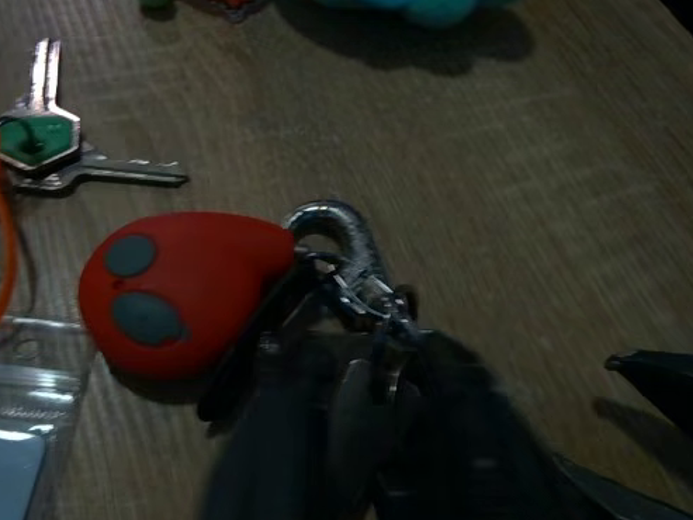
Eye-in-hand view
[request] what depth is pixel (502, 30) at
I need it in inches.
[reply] 8.0 inches
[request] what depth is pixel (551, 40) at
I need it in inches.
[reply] 8.1 inches
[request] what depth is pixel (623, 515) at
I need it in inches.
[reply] 4.1 inches
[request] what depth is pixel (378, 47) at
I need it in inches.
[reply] 7.3 inches
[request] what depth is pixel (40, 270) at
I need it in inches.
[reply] 5.0 inches
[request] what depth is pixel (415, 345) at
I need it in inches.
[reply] 4.1 inches
